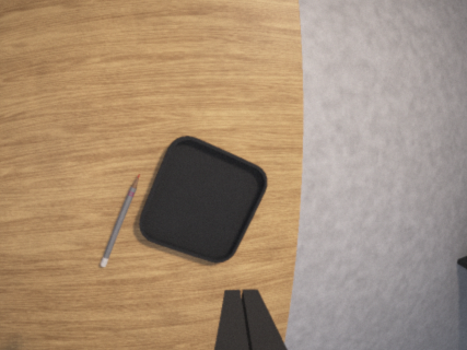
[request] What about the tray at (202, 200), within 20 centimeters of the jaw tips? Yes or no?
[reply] No.
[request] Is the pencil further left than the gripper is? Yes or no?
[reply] Yes.
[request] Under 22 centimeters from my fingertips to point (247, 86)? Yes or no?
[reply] No.
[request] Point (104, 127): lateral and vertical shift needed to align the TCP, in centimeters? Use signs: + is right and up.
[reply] (-14.3, +0.1)
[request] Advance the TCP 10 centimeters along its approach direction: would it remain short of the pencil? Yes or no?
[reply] Yes.
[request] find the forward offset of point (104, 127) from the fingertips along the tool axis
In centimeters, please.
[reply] 29.1
